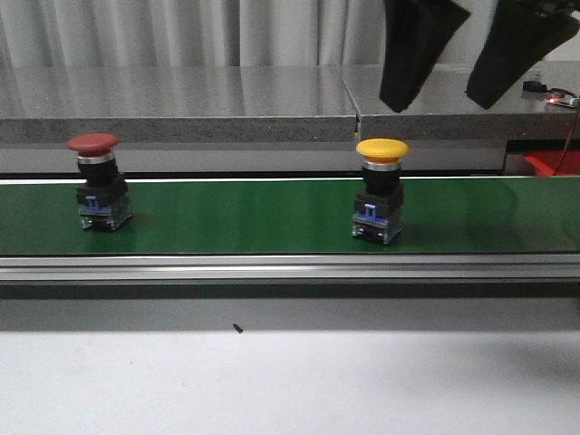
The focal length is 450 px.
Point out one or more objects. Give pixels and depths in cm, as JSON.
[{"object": "small green circuit board", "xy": [555, 94], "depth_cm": 66.1}, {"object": "red tray", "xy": [542, 159], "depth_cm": 66.2}]
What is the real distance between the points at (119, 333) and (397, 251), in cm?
23.0
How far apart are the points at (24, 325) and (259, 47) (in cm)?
103.9
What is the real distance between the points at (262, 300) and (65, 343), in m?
0.160
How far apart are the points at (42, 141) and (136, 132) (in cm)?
14.8
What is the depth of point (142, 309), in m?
0.389
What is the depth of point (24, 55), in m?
1.266
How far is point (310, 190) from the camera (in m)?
0.449
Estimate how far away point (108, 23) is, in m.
1.286
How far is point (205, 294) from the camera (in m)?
0.408
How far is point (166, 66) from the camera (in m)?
1.312
